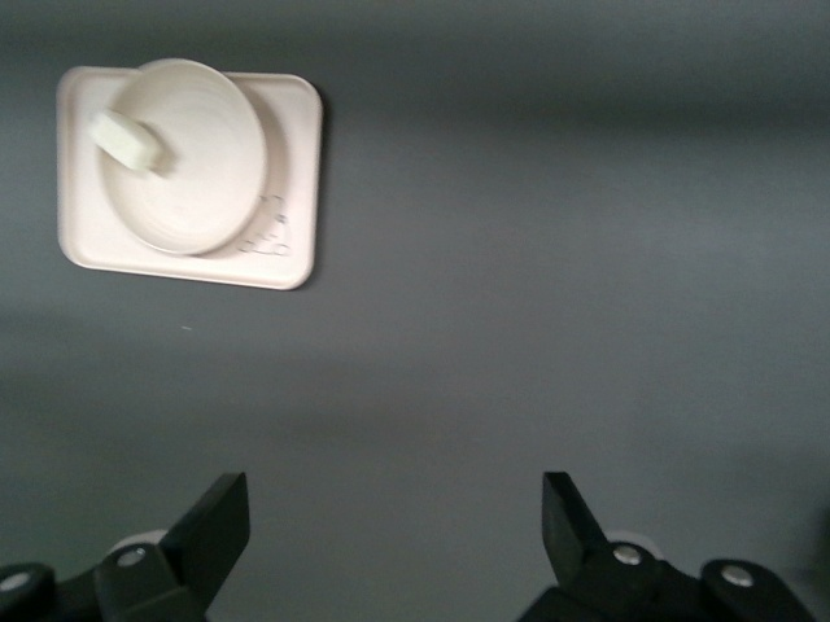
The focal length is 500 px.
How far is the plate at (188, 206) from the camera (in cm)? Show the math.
Physical size ≈ 20.4 cm
Opposite edges: (166, 250), (202, 65)
Size in the image = √((202 − 166)² + (250 − 65)²) = 188 px
Depth = focal length × physical size / size in the image = 500 × 20.4 / 188 = 54.3 cm
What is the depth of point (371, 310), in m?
0.54
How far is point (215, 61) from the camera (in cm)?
53.4
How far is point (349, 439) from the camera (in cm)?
55.9
